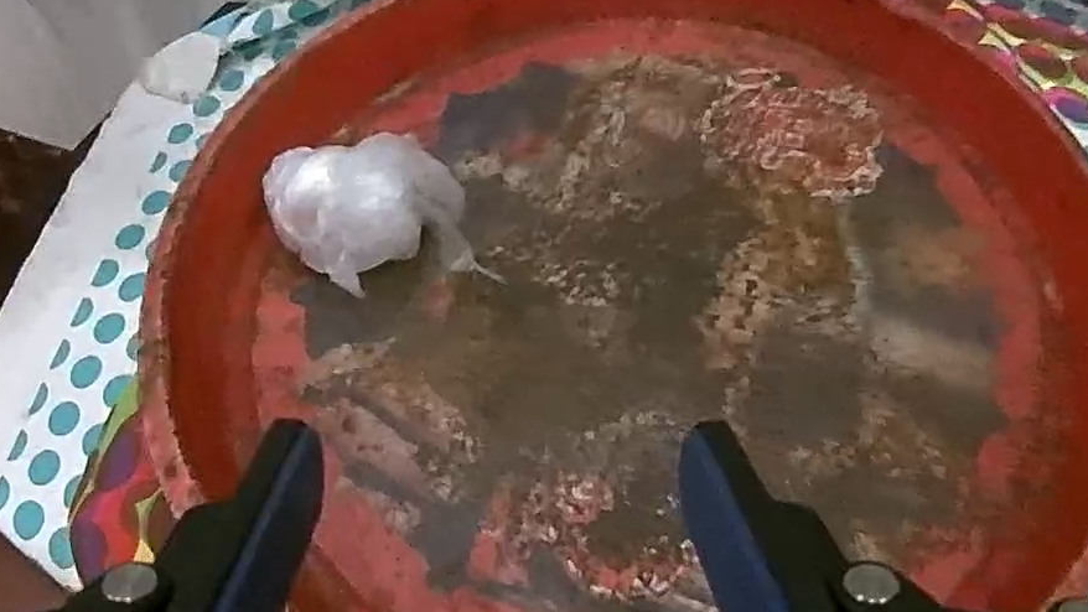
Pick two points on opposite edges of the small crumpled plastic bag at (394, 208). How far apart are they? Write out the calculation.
Real size ≈ 6.2 cm
Edge pixels: (276, 233), (463, 194)
Apparent size = √((463 − 276)² + (233 − 194)²) = 191 px
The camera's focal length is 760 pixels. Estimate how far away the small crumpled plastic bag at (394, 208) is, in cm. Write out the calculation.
Depth = focal length × real size ÷ apparent size = 760 × 6.2 ÷ 191 = 24.7 cm
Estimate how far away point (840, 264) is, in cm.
24.5
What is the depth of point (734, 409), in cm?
21.4
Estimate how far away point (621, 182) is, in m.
0.282
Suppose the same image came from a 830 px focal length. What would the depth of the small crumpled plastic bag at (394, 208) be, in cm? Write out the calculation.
Depth = focal length × real size ÷ apparent size = 830 × 6.2 ÷ 191 = 26.9 cm
